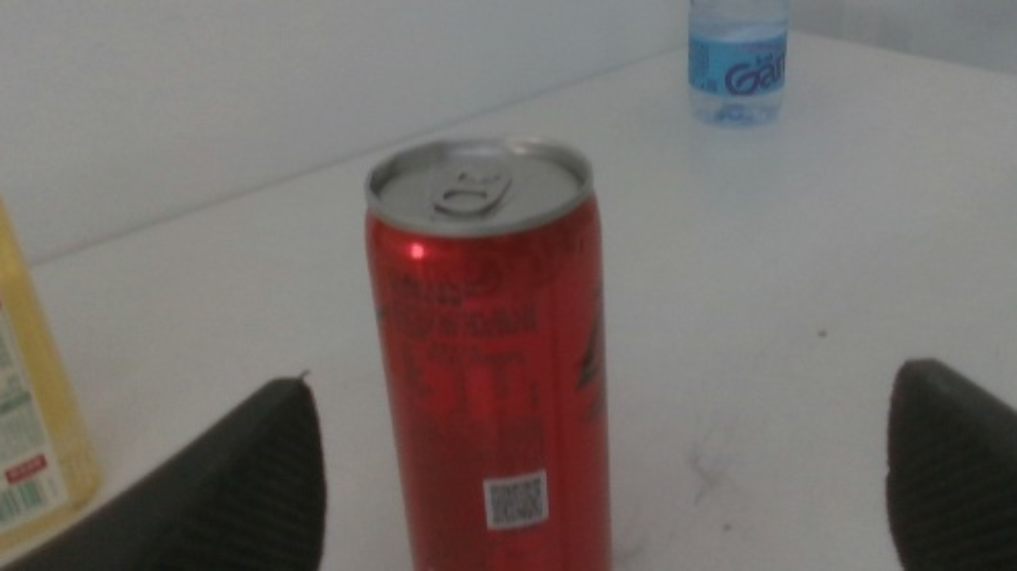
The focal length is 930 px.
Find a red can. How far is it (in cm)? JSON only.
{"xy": [481, 218], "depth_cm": 19.7}
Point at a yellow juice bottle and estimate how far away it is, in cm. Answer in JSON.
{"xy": [7, 475], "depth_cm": 31.1}
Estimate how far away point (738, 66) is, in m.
0.604
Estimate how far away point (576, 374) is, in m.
0.221
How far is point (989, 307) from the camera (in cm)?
42.3
